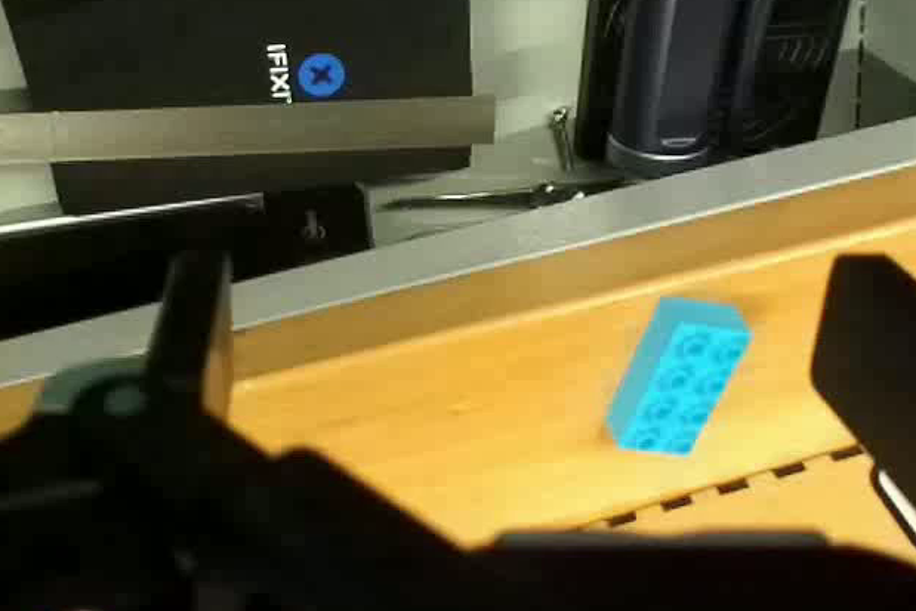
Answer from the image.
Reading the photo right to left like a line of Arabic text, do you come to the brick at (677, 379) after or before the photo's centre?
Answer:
Before.
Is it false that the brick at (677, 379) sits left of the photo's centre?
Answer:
Yes.
